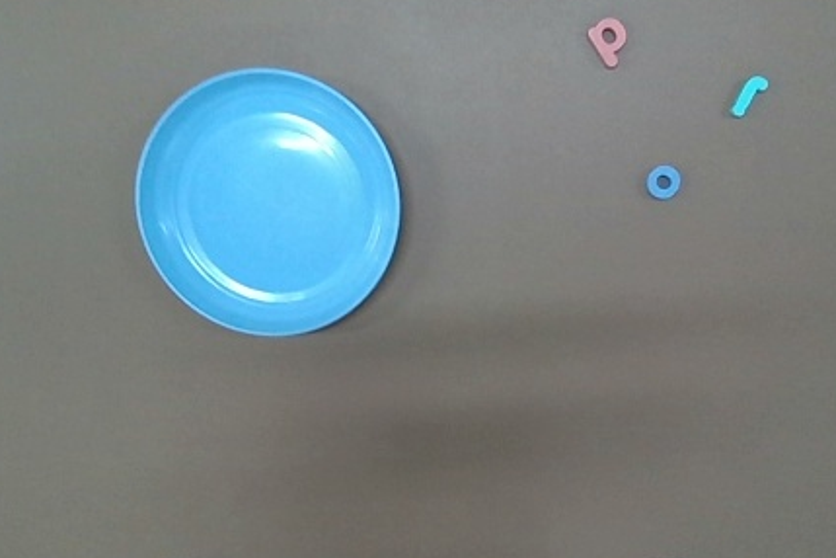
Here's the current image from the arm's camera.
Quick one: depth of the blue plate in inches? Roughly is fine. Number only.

23

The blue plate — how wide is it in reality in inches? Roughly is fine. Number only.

8

